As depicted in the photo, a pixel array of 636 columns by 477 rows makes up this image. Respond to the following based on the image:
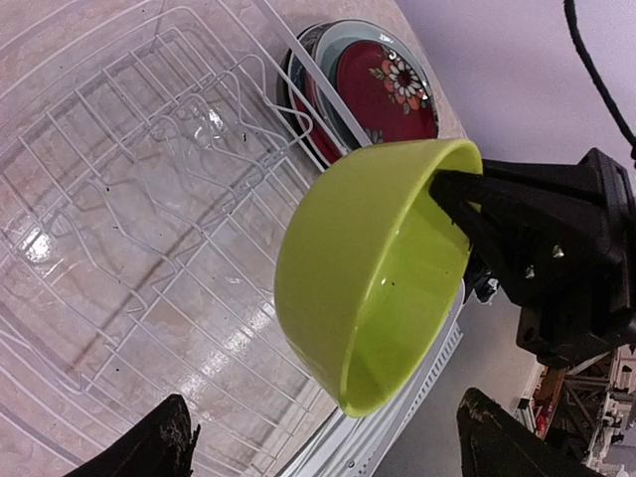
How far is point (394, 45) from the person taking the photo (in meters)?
0.382

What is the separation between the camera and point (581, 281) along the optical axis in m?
0.119

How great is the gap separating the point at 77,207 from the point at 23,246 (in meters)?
0.056

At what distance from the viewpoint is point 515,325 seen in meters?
0.682

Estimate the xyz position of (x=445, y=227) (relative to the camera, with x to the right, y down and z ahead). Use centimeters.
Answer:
(6.2, -0.6, 16.5)

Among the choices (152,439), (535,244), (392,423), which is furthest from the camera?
(392,423)

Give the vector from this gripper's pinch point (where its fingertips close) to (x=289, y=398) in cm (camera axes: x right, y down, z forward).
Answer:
(-3.2, 11.6, 24.7)

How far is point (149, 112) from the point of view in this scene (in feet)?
0.896

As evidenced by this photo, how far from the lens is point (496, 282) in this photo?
0.611 m

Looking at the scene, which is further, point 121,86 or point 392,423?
point 392,423

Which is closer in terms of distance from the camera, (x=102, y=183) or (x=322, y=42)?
(x=102, y=183)

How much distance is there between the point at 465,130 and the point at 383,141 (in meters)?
0.402

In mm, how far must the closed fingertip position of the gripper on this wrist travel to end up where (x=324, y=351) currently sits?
19

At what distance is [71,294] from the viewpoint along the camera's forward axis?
22.8 cm

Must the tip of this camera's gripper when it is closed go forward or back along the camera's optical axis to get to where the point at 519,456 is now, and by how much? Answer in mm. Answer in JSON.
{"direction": "back", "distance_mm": 37}

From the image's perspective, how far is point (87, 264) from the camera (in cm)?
23.9

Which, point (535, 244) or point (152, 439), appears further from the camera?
point (535, 244)

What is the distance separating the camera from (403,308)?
17.9cm

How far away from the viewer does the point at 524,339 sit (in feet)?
0.480

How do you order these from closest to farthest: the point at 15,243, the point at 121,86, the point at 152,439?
the point at 152,439 → the point at 15,243 → the point at 121,86

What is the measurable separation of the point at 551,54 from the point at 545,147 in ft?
0.611

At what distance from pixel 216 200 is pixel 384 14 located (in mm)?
421

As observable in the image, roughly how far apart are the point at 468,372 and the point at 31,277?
0.630 m

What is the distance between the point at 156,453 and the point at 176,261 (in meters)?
0.231

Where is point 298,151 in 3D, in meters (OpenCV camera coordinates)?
(-0.022, -0.093, 0.367)

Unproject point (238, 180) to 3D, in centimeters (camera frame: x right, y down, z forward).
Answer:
(-7.7, -5.6, 32.4)

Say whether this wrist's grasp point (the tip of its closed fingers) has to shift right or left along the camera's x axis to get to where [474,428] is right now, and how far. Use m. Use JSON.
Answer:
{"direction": "right", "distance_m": 0.042}
